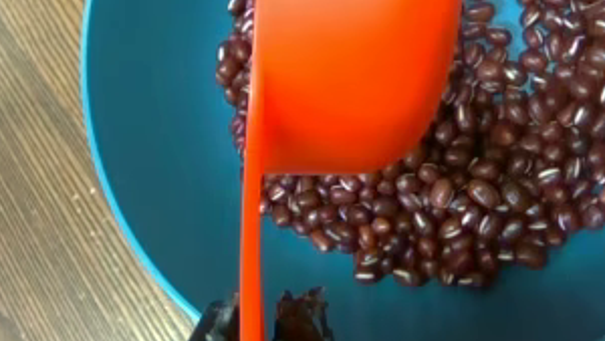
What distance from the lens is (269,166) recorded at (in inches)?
3.98

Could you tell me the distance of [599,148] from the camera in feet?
0.56

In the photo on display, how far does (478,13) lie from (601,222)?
0.218ft

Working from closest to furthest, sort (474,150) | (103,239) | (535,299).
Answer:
1. (535,299)
2. (474,150)
3. (103,239)

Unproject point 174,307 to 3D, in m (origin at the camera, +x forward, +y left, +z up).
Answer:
(0.285, 0.055, -0.058)

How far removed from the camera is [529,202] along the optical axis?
17.5 cm

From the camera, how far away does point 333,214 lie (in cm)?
19.2

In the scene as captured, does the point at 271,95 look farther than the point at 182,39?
No

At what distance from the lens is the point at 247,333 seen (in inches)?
2.91

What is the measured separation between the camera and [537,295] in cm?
16.6

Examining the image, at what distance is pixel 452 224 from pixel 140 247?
82 mm

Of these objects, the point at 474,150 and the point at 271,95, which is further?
the point at 474,150

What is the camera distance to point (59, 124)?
0.32 metres

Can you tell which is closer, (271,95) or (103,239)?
(271,95)

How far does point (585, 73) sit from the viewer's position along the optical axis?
0.568 ft

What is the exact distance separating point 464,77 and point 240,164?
2.87 inches

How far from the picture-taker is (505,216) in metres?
0.18

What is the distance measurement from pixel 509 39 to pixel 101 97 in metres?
0.12

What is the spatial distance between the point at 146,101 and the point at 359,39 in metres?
0.12

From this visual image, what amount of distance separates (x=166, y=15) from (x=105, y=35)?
22 mm

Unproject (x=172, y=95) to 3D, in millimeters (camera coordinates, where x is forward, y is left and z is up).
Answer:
(198, 40, 23)

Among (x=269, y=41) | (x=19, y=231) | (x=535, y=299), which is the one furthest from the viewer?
(x=19, y=231)

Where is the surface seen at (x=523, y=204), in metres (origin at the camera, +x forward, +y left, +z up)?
(0.175, -0.057, -0.008)
